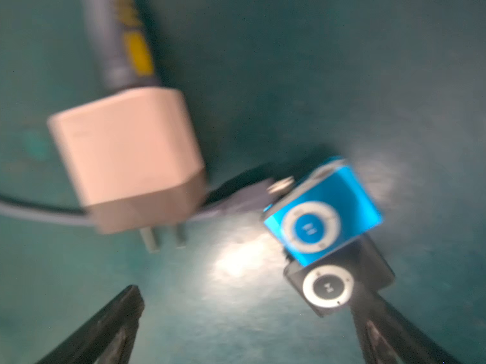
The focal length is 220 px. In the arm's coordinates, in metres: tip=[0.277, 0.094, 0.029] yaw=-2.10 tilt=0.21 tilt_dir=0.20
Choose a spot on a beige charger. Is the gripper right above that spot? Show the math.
Beige charger: at (129, 161)
Spot straight below the gripper: (251, 266)
Gap right in the picture ≈ -0.041 m
Gap up in the picture ≈ 0.058 m
Picture right, in the arm's axes = (cos(yaw), sin(yaw)) = (cos(-2.10), sin(-2.10)) = (-0.505, -0.863)
Picture up, in the arm's axes = (-sin(yaw), cos(yaw)) = (0.863, -0.505)
Move = gap right × picture right + gap up × picture up = -0.041 × (-0.505, -0.863) + 0.058 × (0.863, -0.505) = (0.071, 0.006) m
New position = tip + move = (0.277, 0.094) + (0.071, 0.006) = (0.348, 0.100) m
Length of the move = √(0.071² + 0.006²) = 0.071 m
Lined up (within 0.02 m)? 0.071 ≥ 0.02, so no
